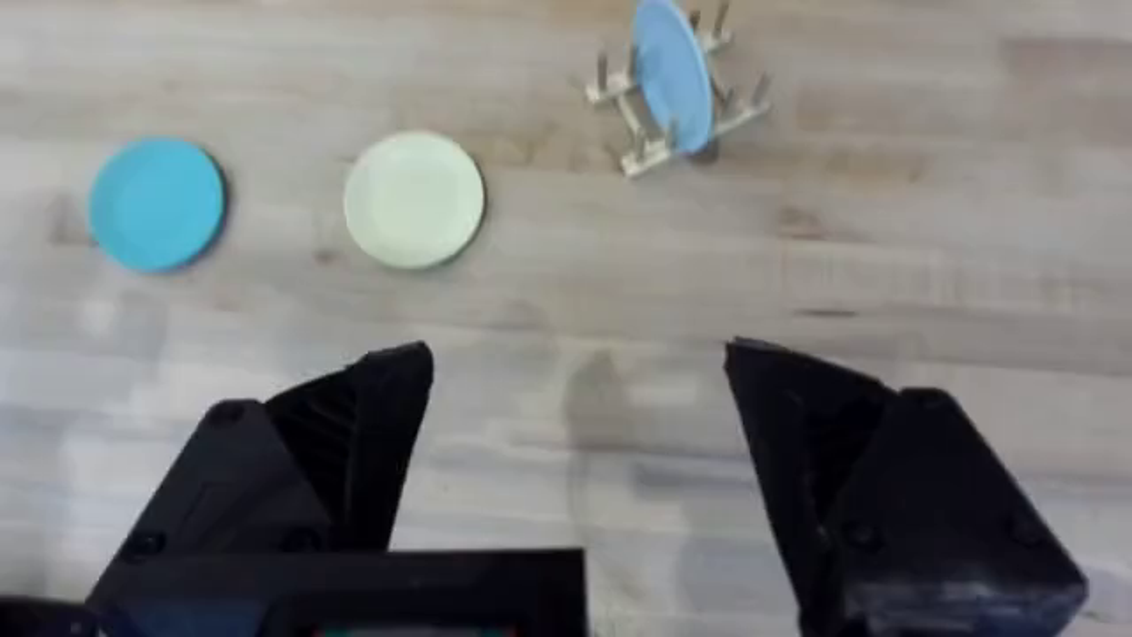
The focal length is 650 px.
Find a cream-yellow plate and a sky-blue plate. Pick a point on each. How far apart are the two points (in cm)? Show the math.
Cream-yellow plate: pixel (414, 184), depth ≈ 53.4 cm
Sky-blue plate: pixel (160, 184), depth ≈ 54.2 cm
Offset across the image ≈ 21.6 cm
Depth offset = 54.2 - 53.4 = 0.8 cm
Straight-line distance = √(offset across the image² + depth offset²) = √(21.6² + 0.8²) = 21.6 cm
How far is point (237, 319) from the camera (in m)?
0.53
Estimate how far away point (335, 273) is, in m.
0.53
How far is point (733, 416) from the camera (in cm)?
50.2
